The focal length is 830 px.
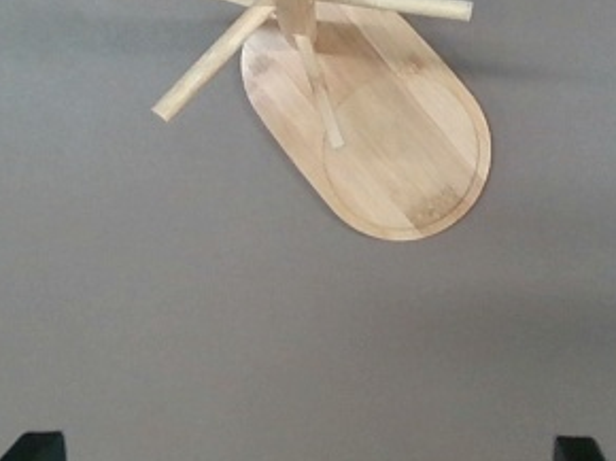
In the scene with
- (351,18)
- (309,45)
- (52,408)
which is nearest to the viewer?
(309,45)

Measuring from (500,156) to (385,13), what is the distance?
0.142 meters

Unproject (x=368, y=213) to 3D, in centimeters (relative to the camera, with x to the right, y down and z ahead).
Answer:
(4.7, -1.4, 63.3)

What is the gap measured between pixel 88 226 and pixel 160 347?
109mm

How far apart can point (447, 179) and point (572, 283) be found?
0.132 metres

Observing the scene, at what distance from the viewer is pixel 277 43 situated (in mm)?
615

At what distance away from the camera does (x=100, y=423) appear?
66.5 cm

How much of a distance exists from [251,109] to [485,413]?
0.993 ft

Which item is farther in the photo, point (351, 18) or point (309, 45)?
point (351, 18)

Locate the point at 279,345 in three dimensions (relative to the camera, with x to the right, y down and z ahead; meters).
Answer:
(-0.022, 0.089, 0.655)

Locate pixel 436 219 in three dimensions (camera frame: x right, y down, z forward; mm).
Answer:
(99, -9, 632)

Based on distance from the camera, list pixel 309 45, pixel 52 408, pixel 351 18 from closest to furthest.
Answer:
pixel 309 45
pixel 351 18
pixel 52 408

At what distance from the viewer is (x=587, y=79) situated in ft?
2.051

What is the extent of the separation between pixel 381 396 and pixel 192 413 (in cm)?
14.9

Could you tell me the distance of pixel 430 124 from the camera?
0.622 meters

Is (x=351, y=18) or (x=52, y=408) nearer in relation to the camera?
(x=351, y=18)

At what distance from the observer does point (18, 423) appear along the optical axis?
0.665 m

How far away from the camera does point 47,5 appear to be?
62.3 centimetres

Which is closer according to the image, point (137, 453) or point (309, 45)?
point (309, 45)

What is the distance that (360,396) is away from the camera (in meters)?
0.659

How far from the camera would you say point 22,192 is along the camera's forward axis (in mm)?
641

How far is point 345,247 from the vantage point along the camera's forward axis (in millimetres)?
644
